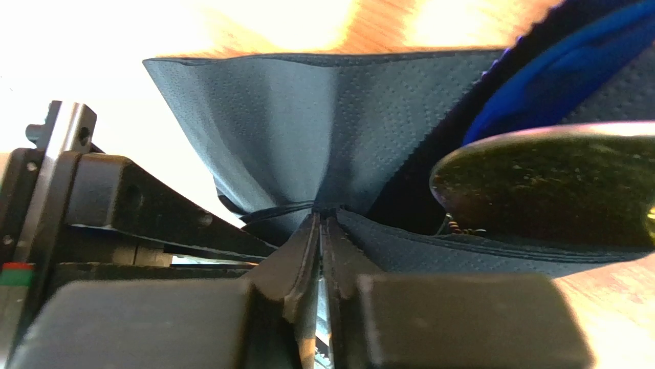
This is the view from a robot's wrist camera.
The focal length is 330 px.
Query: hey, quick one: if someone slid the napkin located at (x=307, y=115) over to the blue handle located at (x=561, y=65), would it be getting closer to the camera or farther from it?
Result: closer
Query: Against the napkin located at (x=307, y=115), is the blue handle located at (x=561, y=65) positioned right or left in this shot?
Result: right
